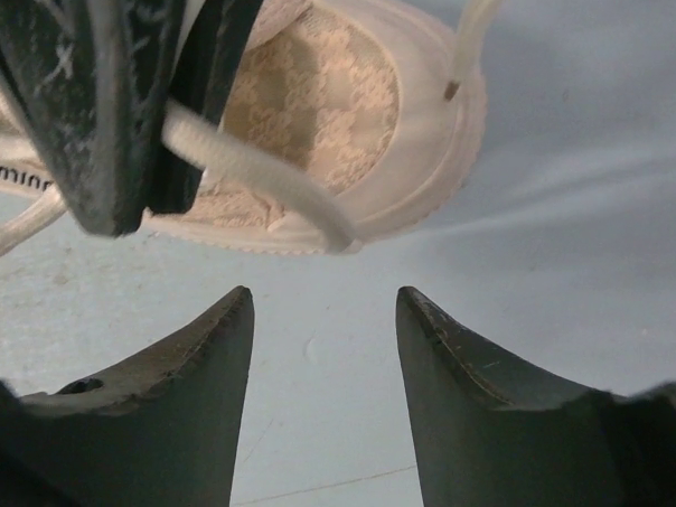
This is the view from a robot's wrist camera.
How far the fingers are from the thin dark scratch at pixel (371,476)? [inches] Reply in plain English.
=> 4.5 inches away.
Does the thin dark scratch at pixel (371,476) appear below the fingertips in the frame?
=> Yes.
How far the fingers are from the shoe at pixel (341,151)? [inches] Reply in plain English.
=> 1.9 inches away.
